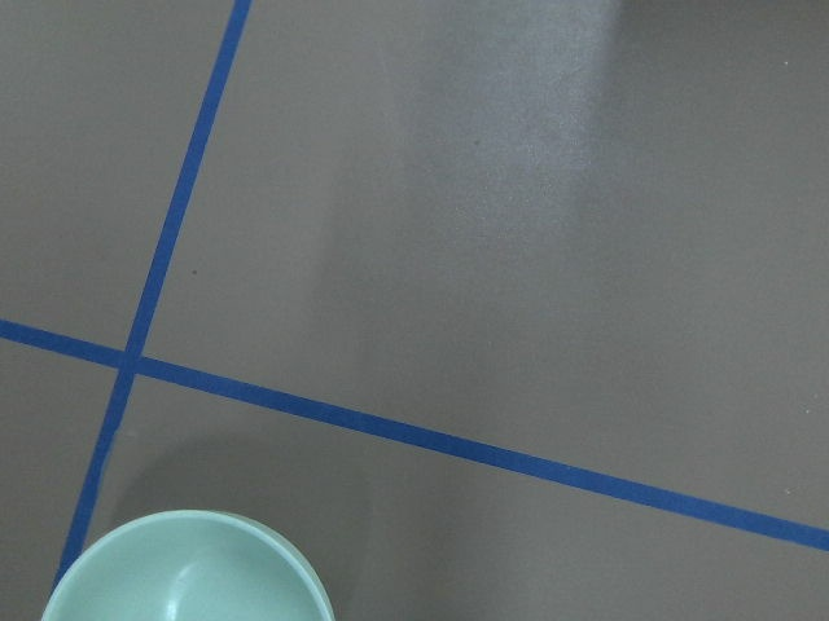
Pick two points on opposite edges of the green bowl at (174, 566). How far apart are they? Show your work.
Actual span: about 10.3 cm
Opposite edges: (73, 565), (308, 565)
Apparent span = 308 - 73 = 235 px
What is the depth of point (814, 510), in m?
0.302
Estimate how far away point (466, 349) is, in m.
0.321
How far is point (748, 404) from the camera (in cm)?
31.0
